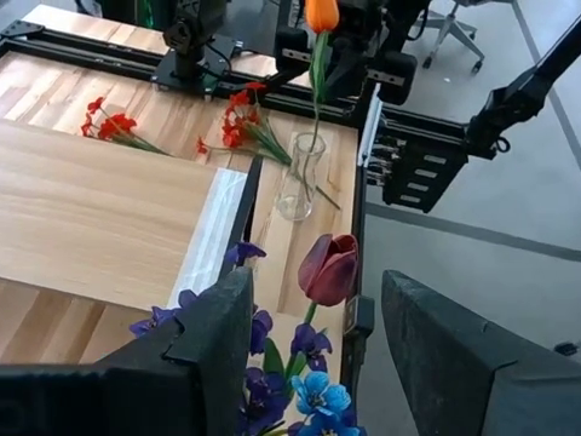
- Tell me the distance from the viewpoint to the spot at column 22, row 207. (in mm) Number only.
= 405
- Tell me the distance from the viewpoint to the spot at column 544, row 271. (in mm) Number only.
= 1779
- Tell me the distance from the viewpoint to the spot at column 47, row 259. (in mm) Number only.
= 376
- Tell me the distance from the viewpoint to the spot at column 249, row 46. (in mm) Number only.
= 905
